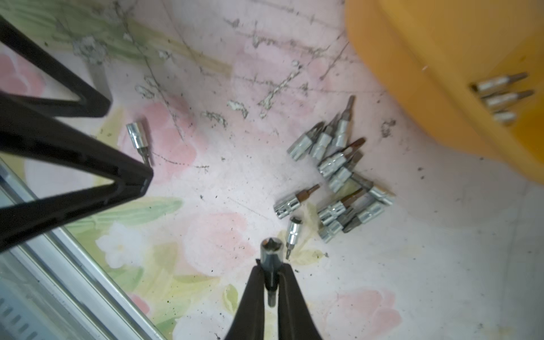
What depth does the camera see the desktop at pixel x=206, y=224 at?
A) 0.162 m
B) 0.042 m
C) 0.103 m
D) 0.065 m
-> A
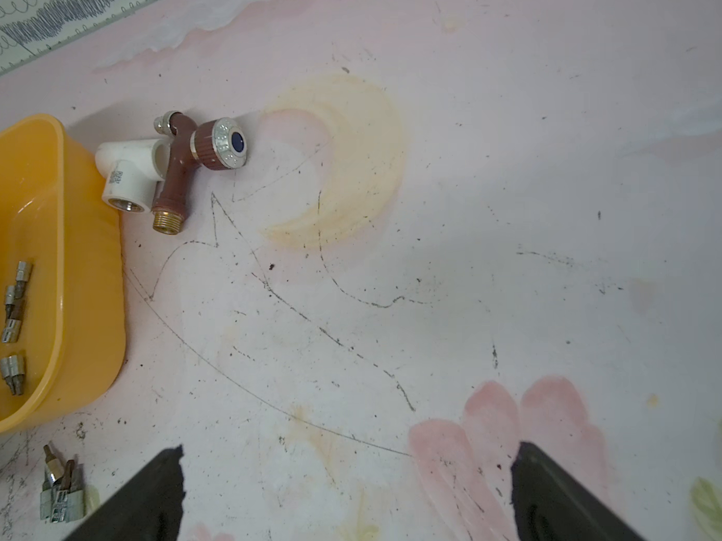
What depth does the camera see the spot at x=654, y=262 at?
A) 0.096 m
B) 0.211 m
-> B
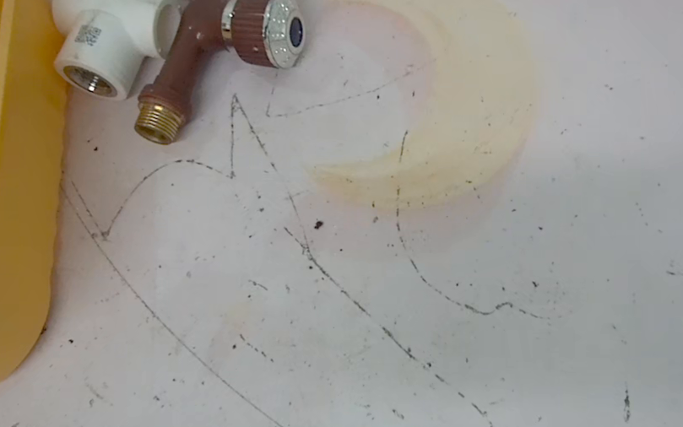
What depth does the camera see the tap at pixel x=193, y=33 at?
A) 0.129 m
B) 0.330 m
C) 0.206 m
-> B
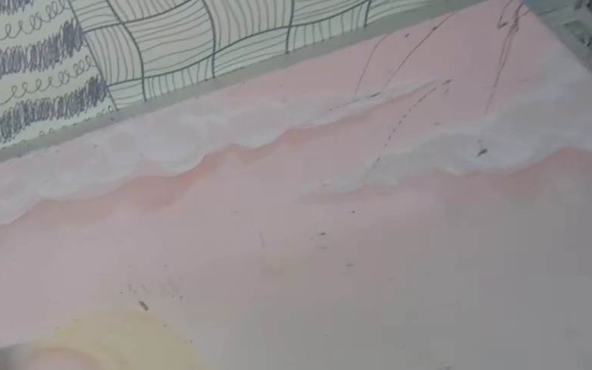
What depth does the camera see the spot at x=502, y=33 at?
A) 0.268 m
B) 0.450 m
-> B
